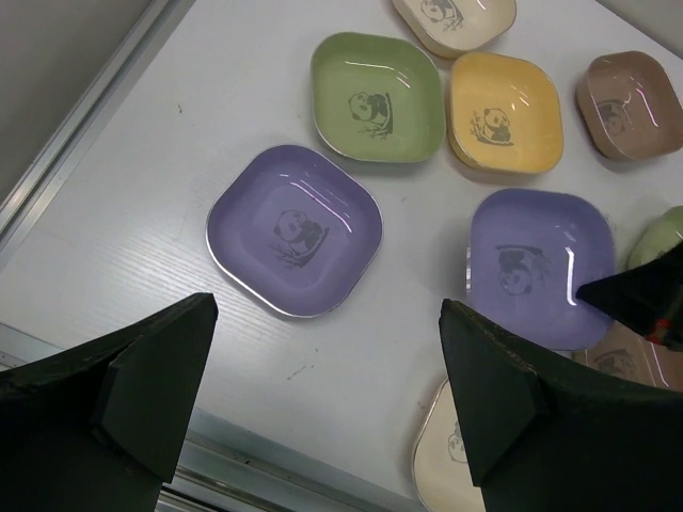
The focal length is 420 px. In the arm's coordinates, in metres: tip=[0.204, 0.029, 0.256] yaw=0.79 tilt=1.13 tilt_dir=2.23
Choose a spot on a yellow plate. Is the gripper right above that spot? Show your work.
Yellow plate: pixel (506, 120)
Going straight down, the gripper lands at: (263, 336)
Gap right in the image ≈ 0.274 m
Gap up in the image ≈ 0.260 m
Image right, in the arm's axes = (cos(yaw), sin(yaw)) = (cos(0.79), sin(0.79)) = (0.704, 0.710)
Image up, in the arm's axes = (-sin(yaw), cos(yaw)) = (-0.710, 0.704)
Move = gap right · image right + gap up · image up = 0.274 · (0.704, 0.710) + 0.260 · (-0.710, 0.704) = (0.008, 0.378) m
Target = tip + move = (0.204, 0.029) + (0.008, 0.378) = (0.212, 0.407) m
Length of the move = √(0.008² + 0.378²) = 0.378 m
Lined up (within 0.02 m)? 0.378 ≥ 0.02, so no
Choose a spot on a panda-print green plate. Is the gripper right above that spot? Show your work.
Panda-print green plate: pixel (378, 96)
Going straight down, the gripper lands at: (263, 336)
Gap right in the image ≈ 0.112 m
Gap up in the image ≈ 0.263 m
Image right, in the arm's axes = (cos(yaw), sin(yaw)) = (cos(0.79), sin(0.79)) = (0.704, 0.710)
Image up, in the arm's axes = (-sin(yaw), cos(yaw)) = (-0.710, 0.704)
Move = gap right · image right + gap up · image up = 0.112 · (0.704, 0.710) + 0.263 · (-0.710, 0.704) = (-0.108, 0.265) m
Target = tip + move = (0.204, 0.029) + (-0.108, 0.265) = (0.096, 0.294) m
Length of the move = √((-0.108)² + 0.265²) = 0.286 m
Lined up (within 0.02 m)? 0.286 ≥ 0.02, so no
